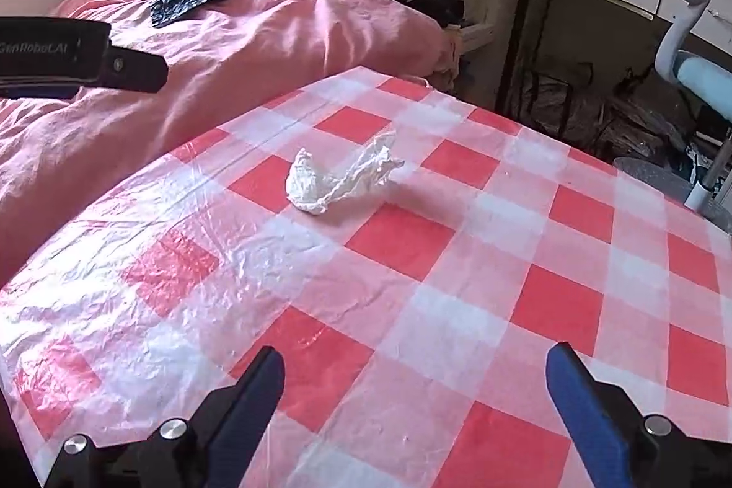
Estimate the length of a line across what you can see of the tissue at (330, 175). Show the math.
Physical size ≈ 7.9 cm
Endpoints: (285, 189), (393, 158)
Size in pixels = sqrt((393 - 285)^2 + (189 - 158)^2) = 112 px
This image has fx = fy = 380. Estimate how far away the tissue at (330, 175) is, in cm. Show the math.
Depth = focal length * physical size / size in pixels = 380 * 7.9 / 112 = 26.8 cm
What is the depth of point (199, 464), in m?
0.062
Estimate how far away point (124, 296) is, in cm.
18.3
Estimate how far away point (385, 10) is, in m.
0.523
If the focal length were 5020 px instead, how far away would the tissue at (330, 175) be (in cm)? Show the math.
Depth = focal length * physical size / size in pixels = 5020 * 7.9 / 112 = 354.1 cm
